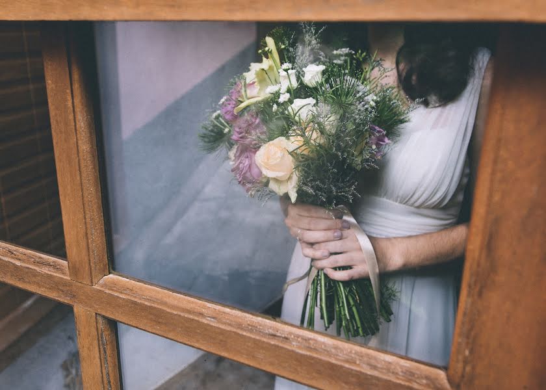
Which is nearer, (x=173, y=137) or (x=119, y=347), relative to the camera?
(x=119, y=347)

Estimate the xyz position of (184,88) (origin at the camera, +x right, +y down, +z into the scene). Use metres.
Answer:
(-0.26, -0.31, 1.21)

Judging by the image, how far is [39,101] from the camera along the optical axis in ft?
4.97

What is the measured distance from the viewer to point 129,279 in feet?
2.36

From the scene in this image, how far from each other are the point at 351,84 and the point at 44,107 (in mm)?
1282

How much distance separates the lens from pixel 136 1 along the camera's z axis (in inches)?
19.6

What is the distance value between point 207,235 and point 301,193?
2.56 feet

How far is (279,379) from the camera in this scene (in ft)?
2.98

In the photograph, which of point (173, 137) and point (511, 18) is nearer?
point (511, 18)

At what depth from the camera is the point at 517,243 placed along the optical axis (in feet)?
1.39

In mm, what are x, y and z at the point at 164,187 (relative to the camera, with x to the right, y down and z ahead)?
(-363, -25, 1372)

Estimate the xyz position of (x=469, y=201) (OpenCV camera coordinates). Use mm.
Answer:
(315, 11, 659)

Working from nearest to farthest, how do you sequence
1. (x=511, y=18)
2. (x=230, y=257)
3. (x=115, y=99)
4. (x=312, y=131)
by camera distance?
(x=511, y=18) < (x=312, y=131) < (x=115, y=99) < (x=230, y=257)

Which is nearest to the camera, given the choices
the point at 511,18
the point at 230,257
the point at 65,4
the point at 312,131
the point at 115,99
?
the point at 511,18

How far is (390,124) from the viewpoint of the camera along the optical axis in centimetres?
80

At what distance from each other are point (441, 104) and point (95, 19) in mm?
702

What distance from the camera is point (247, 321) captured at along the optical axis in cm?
61

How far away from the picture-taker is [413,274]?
0.91 metres

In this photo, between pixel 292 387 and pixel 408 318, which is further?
pixel 292 387

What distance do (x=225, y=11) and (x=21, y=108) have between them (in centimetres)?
130

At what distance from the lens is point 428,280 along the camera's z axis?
0.88 meters

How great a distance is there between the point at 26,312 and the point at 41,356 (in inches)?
9.2

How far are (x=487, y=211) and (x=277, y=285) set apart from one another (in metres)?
0.81
